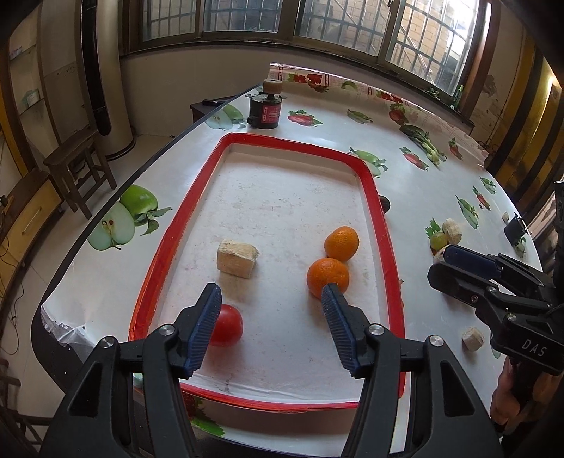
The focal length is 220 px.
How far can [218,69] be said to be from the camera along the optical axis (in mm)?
1157

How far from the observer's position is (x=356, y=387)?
0.440 feet

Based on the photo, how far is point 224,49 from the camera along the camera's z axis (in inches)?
40.82

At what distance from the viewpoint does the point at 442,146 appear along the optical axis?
51.9cm

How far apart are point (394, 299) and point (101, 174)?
1.837 metres

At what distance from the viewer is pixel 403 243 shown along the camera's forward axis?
9.34 inches

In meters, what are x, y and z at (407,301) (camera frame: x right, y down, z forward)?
(0.145, 0.075, 0.190)

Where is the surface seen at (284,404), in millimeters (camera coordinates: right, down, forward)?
(9, 113, 108)

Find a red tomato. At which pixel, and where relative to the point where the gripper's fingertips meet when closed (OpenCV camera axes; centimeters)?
(227, 325), offset (-2.9, 2.8, 0.4)

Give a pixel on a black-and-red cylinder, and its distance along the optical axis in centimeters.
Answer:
(264, 111), 33.9 centimeters

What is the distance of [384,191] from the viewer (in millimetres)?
299

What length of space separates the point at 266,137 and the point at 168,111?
5.594 ft

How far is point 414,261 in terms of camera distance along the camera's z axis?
0.730 ft

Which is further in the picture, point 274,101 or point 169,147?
point 274,101

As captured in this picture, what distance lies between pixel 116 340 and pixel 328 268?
0.149 m

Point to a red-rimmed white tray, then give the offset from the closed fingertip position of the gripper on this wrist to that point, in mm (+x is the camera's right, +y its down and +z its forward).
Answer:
[374, 197], offset (128, -77, 115)

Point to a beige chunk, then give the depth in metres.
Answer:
(237, 259), 0.167 metres

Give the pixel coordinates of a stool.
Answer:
[72,147]

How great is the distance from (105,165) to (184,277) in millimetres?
1487

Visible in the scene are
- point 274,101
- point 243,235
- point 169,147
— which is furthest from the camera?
point 274,101

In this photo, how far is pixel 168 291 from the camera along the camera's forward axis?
167mm

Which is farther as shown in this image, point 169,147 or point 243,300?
point 169,147
